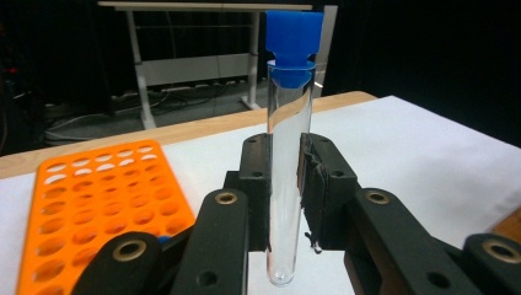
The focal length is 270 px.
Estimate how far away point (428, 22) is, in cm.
106.0
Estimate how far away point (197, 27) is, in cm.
185.9
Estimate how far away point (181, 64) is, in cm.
166.5
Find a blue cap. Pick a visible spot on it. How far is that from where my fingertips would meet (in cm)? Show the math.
Where the fingertips would meet: pixel (285, 163), depth ≈ 11.2 cm
Blue cap: pixel (294, 36), depth ≈ 6.2 cm
Forward = object depth − fingertip depth = 6.2 − 11.2 = -5.0 cm
Right of the fingertips ≈ -0.3 cm
Down from the fingertips ≈ -3.3 cm
Distance = √(forward² + right² + down²) = √((-5.0)² + (-0.3)² + (-3.3)²) = 6.0 cm
